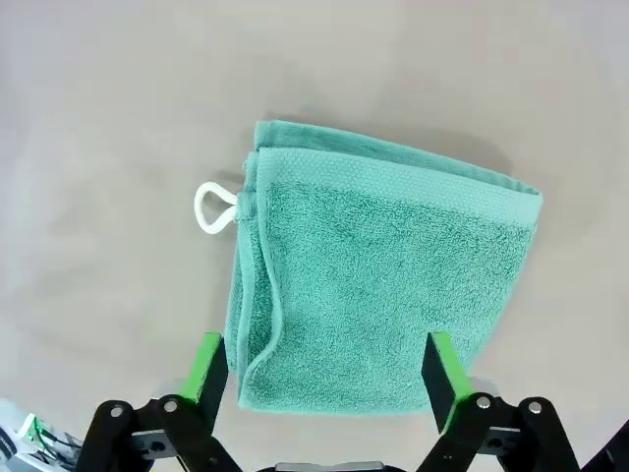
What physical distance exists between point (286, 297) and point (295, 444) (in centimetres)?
18.9

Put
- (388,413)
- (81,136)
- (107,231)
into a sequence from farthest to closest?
(388,413), (107,231), (81,136)

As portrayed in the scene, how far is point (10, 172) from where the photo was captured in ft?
0.654

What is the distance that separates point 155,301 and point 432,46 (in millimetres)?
245

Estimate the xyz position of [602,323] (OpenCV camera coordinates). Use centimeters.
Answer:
(26.5, 7.4, 24.7)

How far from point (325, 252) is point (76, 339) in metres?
0.242

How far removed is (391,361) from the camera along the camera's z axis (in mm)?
219

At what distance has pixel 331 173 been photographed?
170mm

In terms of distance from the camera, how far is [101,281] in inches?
9.19

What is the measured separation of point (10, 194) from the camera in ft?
0.676

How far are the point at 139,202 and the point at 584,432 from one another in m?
0.544

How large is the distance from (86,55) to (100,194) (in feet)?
0.306

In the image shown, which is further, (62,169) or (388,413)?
(388,413)

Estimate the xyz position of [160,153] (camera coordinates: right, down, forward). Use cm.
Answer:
(-9.4, -5.3, 19.7)

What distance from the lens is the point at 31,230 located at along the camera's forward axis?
21.8 cm

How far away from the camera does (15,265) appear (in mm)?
231

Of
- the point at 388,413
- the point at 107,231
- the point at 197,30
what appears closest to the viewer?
the point at 197,30

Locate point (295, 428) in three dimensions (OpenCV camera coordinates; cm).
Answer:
(-1.8, 16.5, 28.9)

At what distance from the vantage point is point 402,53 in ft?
0.570

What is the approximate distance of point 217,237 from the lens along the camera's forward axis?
0.218 meters

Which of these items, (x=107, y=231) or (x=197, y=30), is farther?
(x=107, y=231)

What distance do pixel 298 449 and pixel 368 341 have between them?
17.2 cm
